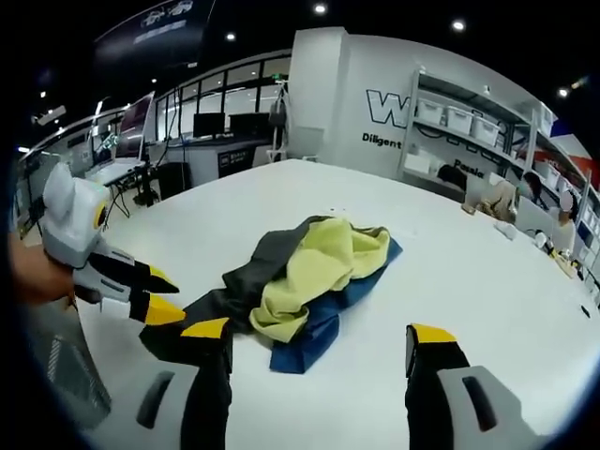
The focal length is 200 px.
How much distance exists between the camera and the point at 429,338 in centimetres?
8.0

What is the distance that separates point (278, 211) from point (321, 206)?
0.100 metres

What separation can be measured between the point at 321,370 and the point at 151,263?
311 millimetres

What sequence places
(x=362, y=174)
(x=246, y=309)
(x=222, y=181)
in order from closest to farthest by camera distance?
(x=246, y=309)
(x=222, y=181)
(x=362, y=174)

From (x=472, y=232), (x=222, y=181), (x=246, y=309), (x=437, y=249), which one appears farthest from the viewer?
(x=222, y=181)

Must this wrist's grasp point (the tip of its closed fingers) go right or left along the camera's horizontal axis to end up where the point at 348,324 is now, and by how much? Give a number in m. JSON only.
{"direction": "right", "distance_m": 0.031}

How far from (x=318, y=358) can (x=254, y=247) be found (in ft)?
0.666

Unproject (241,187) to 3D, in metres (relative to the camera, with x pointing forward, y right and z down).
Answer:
(0.563, -0.209, -0.144)

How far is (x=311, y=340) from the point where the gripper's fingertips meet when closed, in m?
0.076

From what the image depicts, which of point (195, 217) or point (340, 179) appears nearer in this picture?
point (195, 217)

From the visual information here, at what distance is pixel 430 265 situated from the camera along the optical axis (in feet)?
0.950

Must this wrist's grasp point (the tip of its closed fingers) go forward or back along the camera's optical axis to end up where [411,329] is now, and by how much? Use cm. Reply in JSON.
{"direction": "back", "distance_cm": 3.3}

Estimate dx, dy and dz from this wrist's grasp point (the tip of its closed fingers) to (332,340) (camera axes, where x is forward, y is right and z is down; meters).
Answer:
(0.057, 0.012, 0.055)

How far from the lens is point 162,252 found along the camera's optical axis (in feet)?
0.935

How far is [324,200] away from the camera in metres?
0.493

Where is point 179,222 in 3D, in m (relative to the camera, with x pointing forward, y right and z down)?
(0.375, -0.294, -0.027)

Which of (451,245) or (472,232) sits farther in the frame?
(472,232)

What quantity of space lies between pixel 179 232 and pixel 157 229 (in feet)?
0.246

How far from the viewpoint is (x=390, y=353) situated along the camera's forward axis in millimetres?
169

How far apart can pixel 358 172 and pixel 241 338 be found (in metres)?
0.726

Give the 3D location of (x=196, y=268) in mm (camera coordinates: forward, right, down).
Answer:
(263, -173, 52)

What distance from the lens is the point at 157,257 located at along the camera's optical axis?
0.274m

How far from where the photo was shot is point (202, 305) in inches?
8.18

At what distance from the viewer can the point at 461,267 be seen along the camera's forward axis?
0.285m

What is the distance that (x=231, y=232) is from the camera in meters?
0.348

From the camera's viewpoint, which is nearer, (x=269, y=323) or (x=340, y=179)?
(x=269, y=323)

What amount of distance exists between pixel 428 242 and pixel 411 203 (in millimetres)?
201
